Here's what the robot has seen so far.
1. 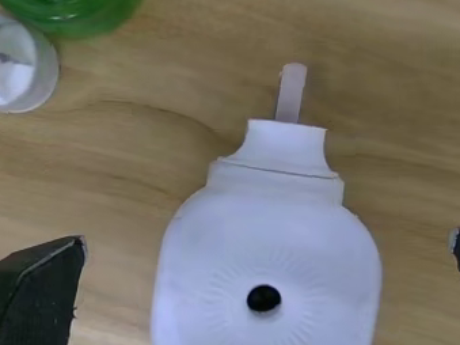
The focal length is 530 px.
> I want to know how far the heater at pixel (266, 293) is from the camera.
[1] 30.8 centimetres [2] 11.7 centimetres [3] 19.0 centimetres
[2]
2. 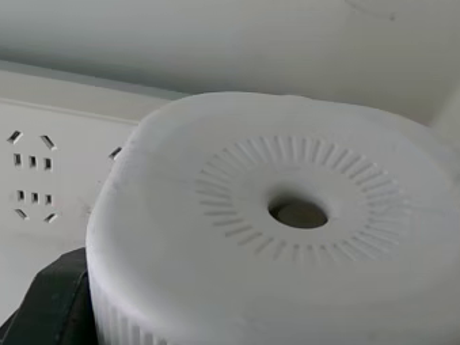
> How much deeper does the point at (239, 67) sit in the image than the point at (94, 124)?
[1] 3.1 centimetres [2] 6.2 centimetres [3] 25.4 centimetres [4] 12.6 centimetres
[1]
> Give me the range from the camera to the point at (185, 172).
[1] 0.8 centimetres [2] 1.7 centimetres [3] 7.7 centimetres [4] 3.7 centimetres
[3]
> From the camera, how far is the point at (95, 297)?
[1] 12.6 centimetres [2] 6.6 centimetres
[2]
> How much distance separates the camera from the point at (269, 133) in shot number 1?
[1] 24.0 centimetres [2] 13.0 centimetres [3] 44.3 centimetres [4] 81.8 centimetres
[2]
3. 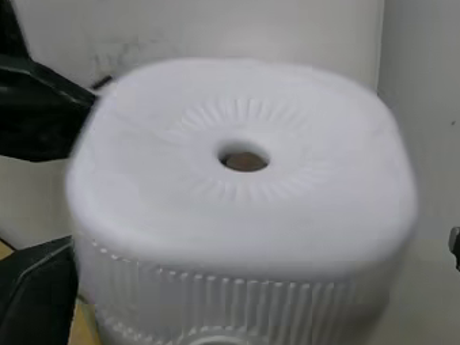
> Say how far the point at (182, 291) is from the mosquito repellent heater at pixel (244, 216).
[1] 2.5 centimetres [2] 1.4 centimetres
[2]
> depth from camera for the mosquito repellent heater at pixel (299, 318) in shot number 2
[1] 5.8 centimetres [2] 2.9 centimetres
[1]
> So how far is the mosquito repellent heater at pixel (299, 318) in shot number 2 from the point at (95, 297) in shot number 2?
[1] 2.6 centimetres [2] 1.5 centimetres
[1]
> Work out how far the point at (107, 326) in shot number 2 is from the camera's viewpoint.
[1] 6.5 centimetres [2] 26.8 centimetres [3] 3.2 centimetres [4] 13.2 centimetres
[1]
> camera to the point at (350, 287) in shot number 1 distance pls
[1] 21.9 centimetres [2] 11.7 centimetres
[2]
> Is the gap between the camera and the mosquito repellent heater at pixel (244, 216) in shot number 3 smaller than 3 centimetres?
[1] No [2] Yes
[1]
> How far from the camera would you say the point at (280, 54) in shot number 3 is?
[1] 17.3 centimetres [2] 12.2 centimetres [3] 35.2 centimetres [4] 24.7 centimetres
[2]
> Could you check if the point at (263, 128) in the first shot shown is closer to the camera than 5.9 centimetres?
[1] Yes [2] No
[2]
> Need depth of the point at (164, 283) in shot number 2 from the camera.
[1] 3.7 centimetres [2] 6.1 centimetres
[2]
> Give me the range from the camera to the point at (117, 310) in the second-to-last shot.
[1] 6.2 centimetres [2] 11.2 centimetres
[1]
